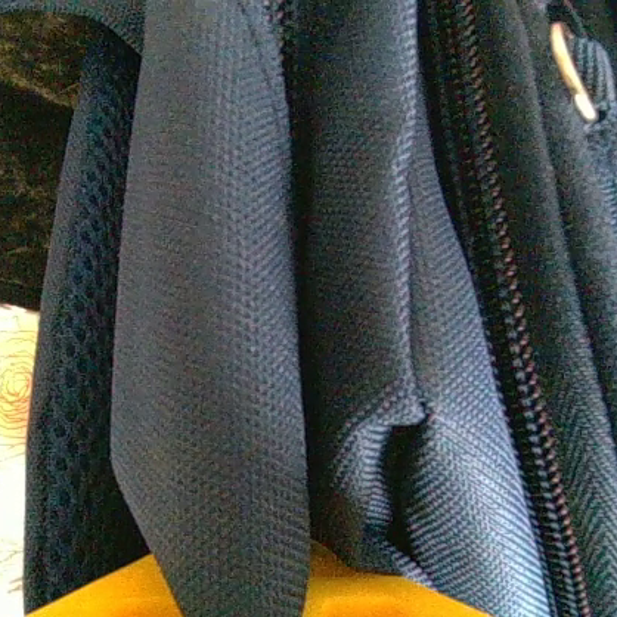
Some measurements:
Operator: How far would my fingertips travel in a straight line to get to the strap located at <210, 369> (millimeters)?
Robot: 41 millimeters
